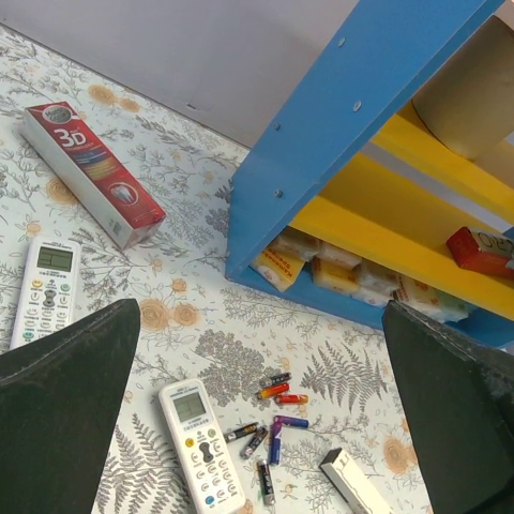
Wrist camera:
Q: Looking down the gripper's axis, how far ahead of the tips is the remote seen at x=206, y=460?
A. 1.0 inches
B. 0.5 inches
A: A.
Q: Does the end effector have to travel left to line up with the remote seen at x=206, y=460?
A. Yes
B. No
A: A.
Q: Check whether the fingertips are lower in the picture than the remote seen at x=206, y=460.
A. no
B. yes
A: A.
